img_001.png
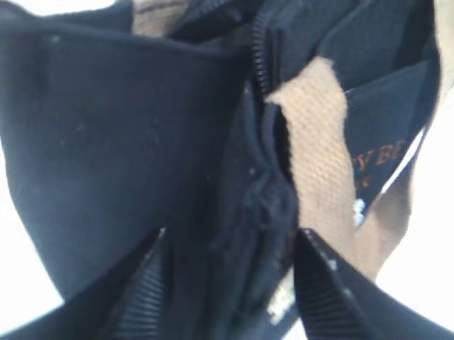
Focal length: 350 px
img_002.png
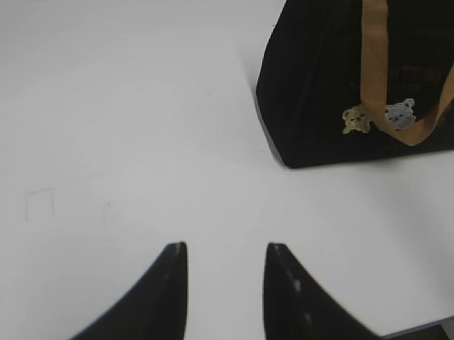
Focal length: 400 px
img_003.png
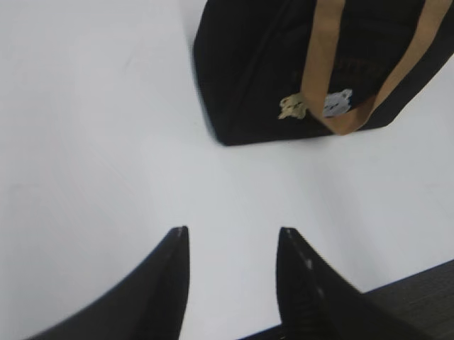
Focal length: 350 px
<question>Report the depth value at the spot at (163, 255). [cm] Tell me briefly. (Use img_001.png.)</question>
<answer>Around 10.4 centimeters.</answer>
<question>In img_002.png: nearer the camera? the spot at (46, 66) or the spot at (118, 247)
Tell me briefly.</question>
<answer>Going with the spot at (118, 247).</answer>
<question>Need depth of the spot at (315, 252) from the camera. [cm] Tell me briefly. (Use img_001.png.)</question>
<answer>Its depth is about 9.8 centimeters.</answer>
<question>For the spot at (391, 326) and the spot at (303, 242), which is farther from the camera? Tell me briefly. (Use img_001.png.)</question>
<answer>It would be the spot at (303, 242).</answer>
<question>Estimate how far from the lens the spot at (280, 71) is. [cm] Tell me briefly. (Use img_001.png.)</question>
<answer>The spot at (280, 71) sits about 11.2 centimeters away.</answer>
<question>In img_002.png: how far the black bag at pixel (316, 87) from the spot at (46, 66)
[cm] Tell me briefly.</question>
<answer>roughly 37.8 centimeters</answer>
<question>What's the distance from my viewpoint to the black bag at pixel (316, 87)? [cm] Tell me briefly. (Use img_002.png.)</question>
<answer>It's 36.5 centimeters away.</answer>
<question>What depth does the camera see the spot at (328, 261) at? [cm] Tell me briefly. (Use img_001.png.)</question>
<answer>About 9.2 centimeters.</answer>
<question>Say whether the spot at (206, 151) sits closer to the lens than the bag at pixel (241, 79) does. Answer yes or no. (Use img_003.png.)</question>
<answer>No.</answer>
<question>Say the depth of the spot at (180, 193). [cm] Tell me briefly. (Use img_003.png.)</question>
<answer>Around 32.4 centimeters.</answer>
